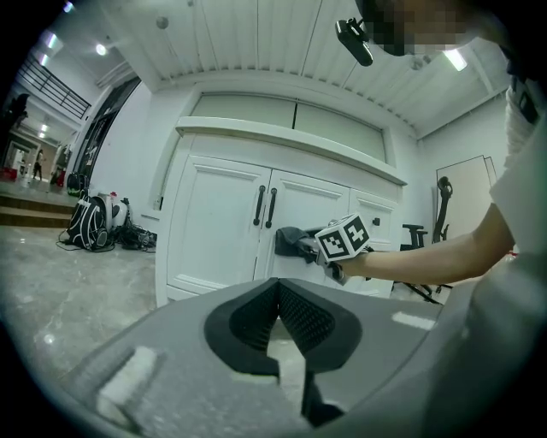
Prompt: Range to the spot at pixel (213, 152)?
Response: About 36.7 cm

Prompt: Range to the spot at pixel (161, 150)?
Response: About 127.6 cm

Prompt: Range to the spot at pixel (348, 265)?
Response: About 24.7 cm

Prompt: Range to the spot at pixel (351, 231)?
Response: About 21.2 cm

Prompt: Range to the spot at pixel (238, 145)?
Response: About 37.9 cm

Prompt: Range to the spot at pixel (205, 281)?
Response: About 34.4 cm

